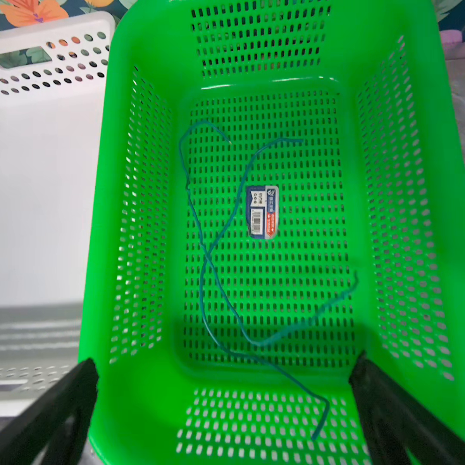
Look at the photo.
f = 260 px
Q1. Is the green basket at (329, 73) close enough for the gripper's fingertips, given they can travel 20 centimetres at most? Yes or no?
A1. no

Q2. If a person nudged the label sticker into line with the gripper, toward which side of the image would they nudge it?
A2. left

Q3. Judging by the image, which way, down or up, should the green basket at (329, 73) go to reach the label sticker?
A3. down

